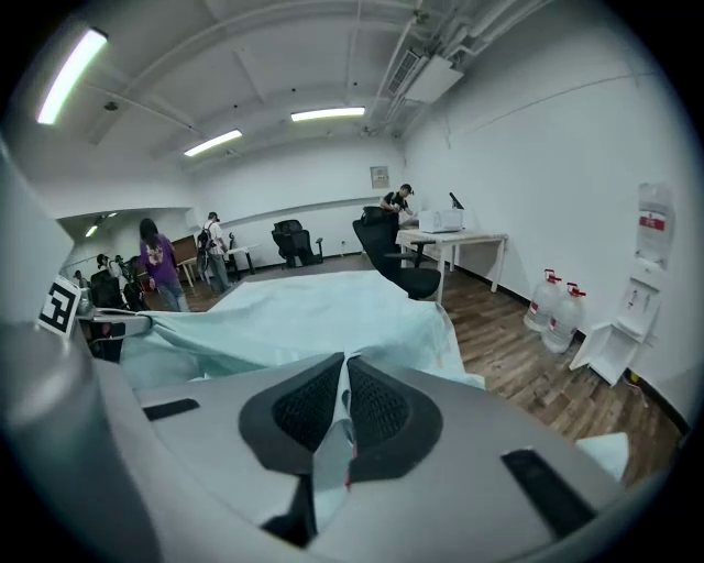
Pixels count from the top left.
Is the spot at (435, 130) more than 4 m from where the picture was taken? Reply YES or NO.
NO

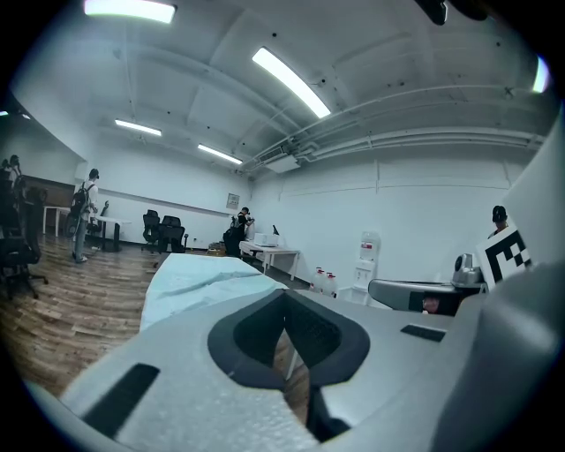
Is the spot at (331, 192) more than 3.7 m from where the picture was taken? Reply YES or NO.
NO

